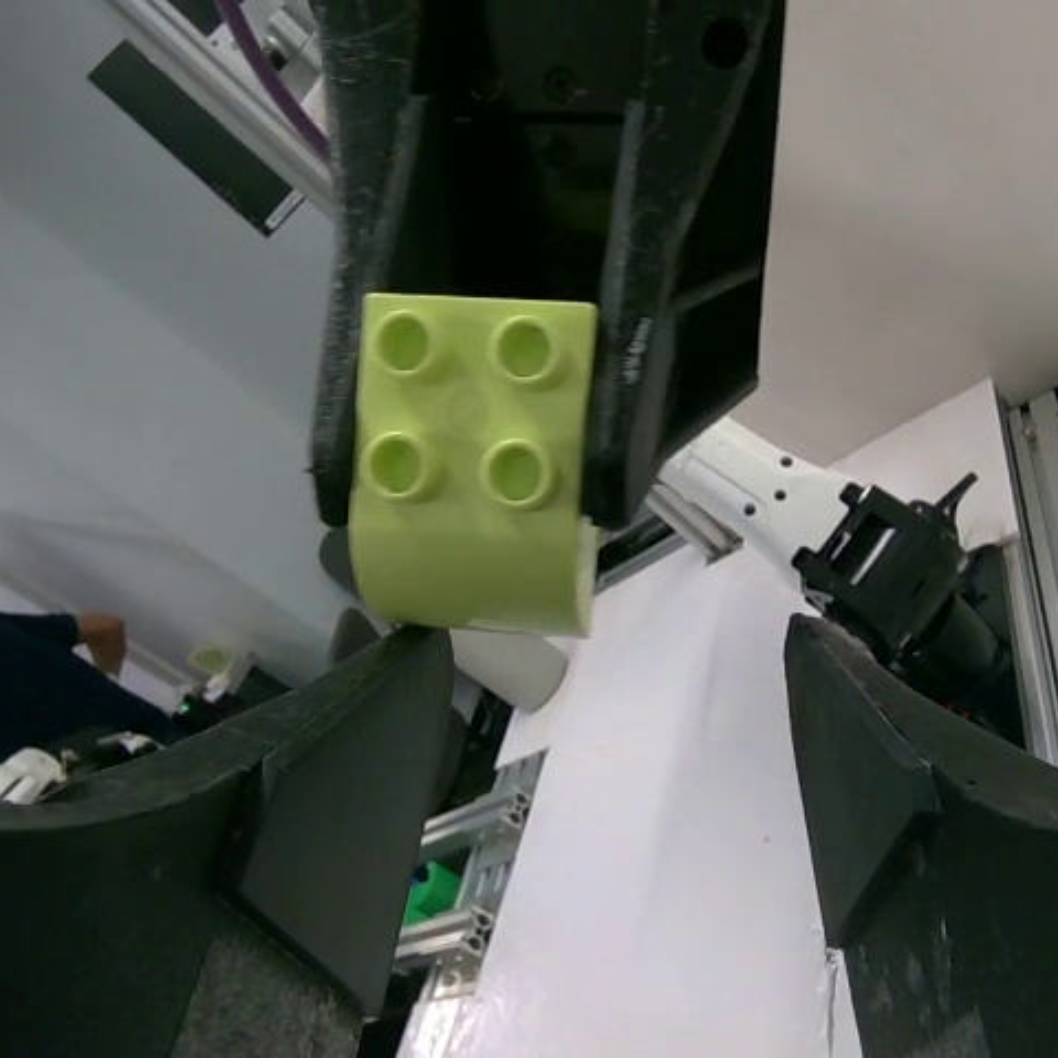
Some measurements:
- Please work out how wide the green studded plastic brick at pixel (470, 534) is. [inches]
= 1.1
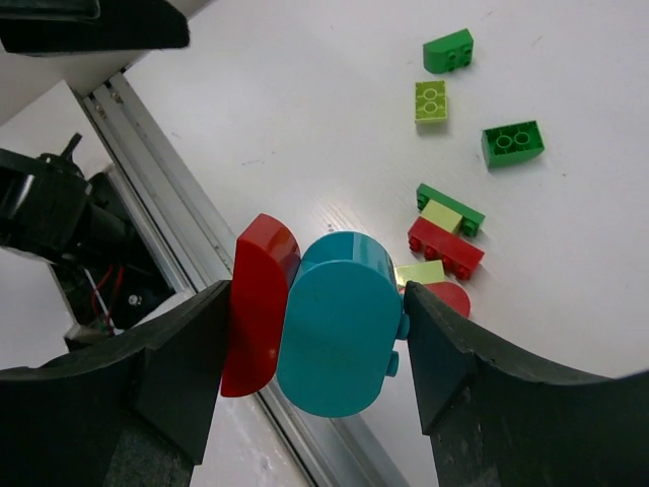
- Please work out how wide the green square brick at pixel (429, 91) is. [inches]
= 1.2
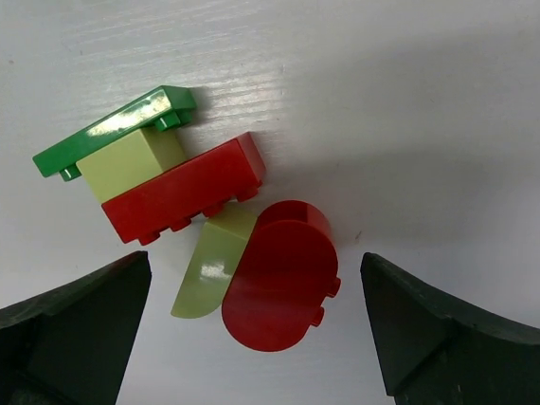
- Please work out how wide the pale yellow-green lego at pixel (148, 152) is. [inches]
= 0.7
